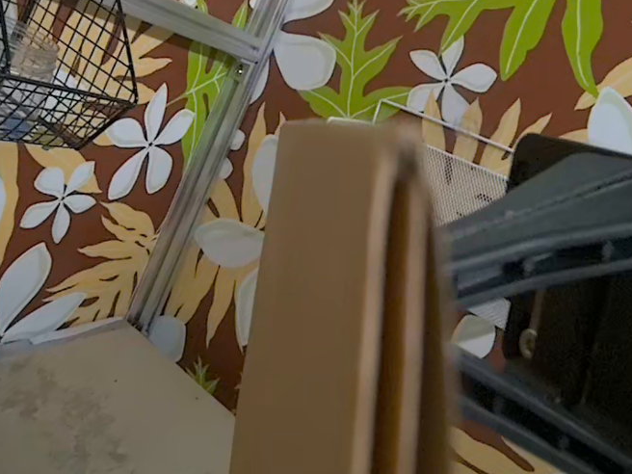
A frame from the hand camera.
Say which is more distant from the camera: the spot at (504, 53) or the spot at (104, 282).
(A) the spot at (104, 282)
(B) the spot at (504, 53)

A

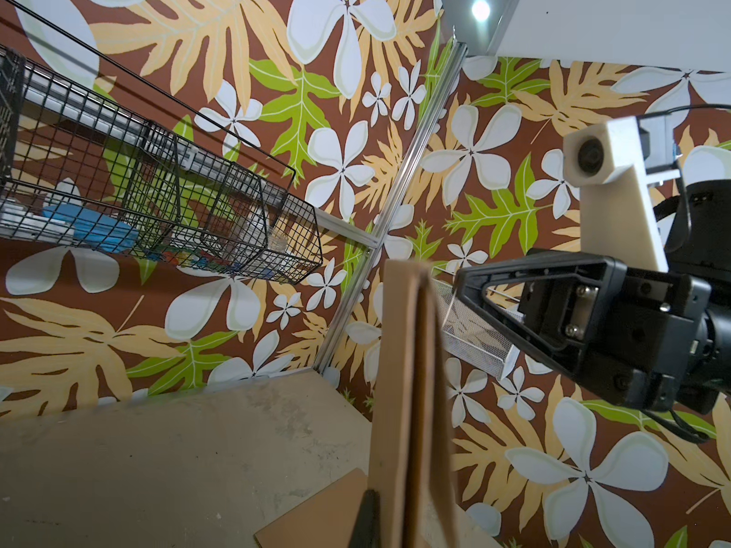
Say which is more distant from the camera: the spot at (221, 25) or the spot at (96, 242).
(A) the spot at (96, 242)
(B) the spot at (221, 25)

B

